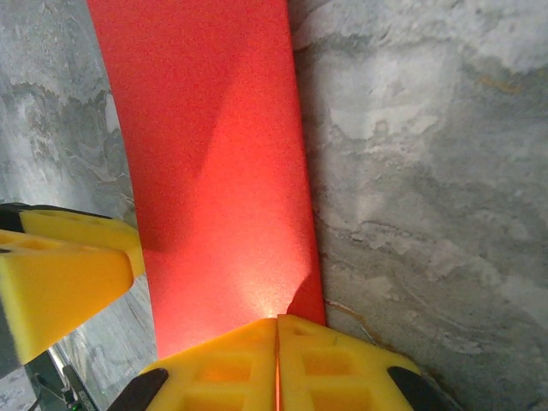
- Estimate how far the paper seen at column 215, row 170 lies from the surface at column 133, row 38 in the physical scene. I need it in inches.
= 2
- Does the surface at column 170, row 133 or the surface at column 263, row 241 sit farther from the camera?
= surface at column 170, row 133
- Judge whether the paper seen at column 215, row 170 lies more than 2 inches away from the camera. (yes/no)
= Yes.
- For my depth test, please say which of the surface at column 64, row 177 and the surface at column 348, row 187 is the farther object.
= surface at column 64, row 177
